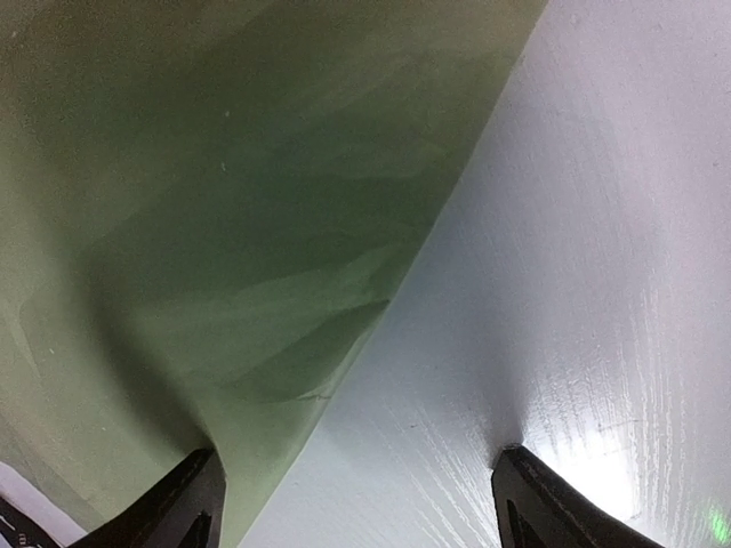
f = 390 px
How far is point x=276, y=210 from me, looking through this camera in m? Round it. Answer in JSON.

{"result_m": 0.07}

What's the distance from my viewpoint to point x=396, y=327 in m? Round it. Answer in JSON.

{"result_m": 0.08}

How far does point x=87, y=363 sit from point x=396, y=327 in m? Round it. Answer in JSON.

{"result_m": 0.08}

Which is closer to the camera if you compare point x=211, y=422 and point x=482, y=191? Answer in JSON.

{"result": "point x=482, y=191"}

